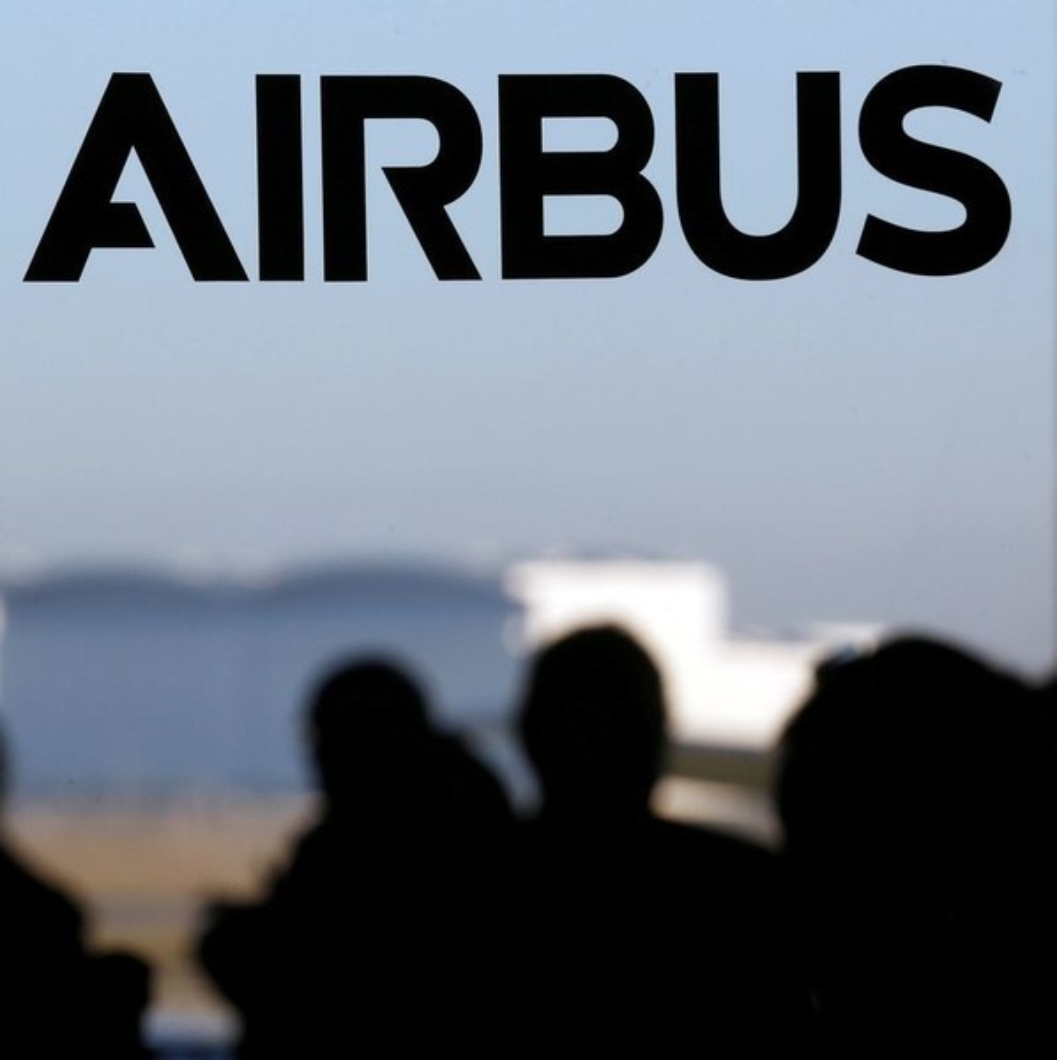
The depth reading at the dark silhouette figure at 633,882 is 2.89 m.
